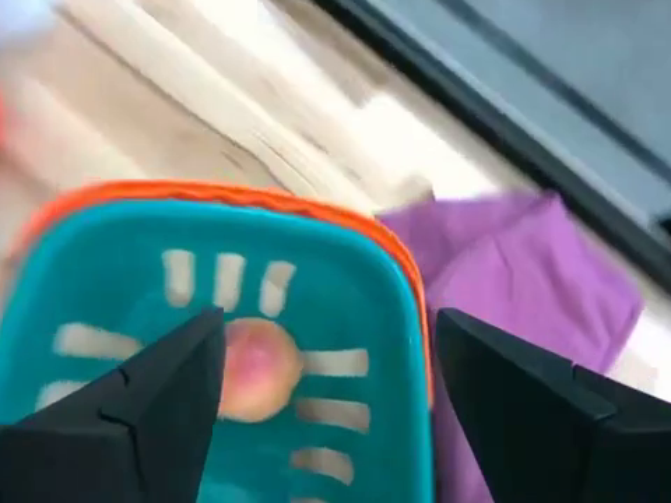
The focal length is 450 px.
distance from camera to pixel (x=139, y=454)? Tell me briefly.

The camera sees pixel (x=139, y=454) at a depth of 5.6 cm.

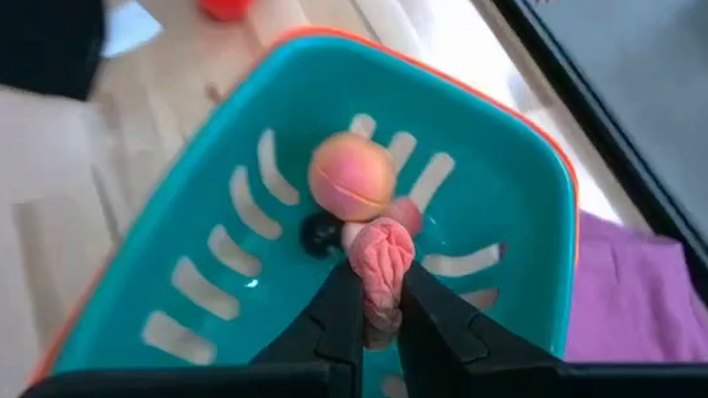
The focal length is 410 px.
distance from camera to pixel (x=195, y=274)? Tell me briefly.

The camera sees pixel (x=195, y=274) at a depth of 20.8 cm.

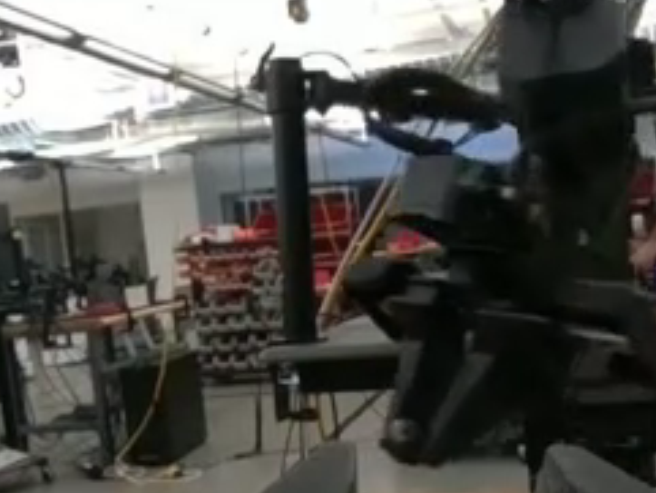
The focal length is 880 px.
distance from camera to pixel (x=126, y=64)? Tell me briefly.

The camera sees pixel (x=126, y=64) at a depth of 517.5 cm.

